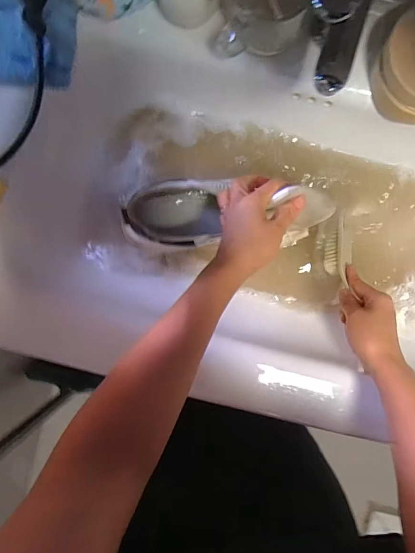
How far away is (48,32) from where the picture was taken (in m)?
0.429

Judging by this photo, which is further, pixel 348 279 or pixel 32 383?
pixel 32 383

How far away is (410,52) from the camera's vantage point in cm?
37.0

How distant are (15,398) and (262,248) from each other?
3.451 ft

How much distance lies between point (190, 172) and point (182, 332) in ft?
0.951

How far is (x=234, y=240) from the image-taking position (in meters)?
0.357

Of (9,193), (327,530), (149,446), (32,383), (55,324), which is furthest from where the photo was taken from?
(32,383)

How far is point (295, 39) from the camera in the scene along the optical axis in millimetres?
401

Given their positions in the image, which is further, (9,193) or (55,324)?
(55,324)

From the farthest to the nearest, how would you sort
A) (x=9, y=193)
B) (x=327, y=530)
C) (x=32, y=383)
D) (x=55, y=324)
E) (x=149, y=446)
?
(x=32, y=383)
(x=327, y=530)
(x=55, y=324)
(x=9, y=193)
(x=149, y=446)

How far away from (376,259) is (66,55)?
0.470 m

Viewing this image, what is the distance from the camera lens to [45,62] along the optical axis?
0.439 meters

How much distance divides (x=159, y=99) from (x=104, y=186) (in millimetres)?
137

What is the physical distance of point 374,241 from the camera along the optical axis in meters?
0.528

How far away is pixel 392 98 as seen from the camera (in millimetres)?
397

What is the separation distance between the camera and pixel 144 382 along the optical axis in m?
0.292

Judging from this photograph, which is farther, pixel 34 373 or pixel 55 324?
pixel 34 373

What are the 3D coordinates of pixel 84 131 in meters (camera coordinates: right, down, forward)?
(-0.155, -0.185, 0.497)

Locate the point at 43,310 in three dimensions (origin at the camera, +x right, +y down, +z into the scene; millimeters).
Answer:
(-211, 45, 504)

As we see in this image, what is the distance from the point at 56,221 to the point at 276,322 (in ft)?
1.064

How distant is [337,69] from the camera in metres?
0.340

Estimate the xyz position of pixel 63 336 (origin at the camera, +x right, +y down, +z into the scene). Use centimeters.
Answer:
(-19.0, 8.0, 51.7)

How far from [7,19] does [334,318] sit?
0.524m
